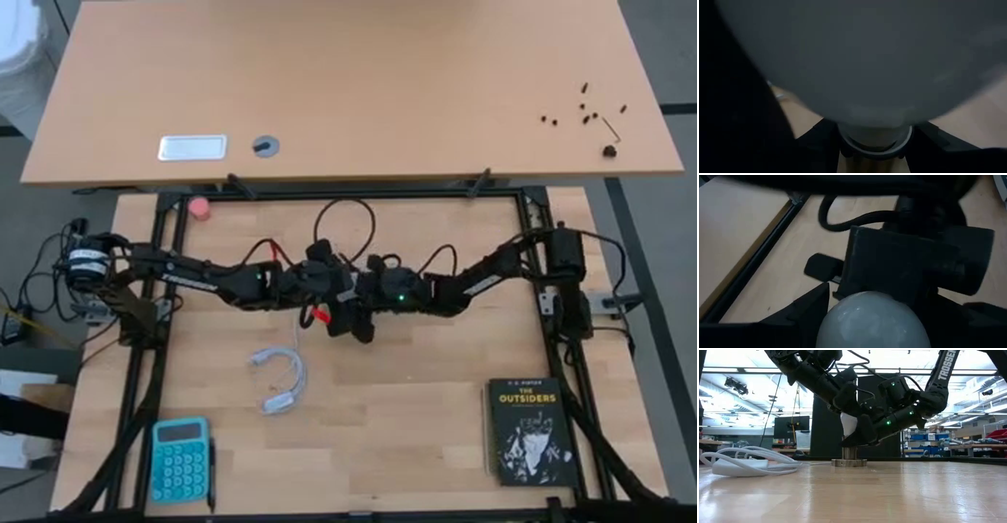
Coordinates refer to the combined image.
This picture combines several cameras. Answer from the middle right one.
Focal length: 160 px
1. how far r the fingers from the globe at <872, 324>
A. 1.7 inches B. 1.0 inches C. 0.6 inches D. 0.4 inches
A
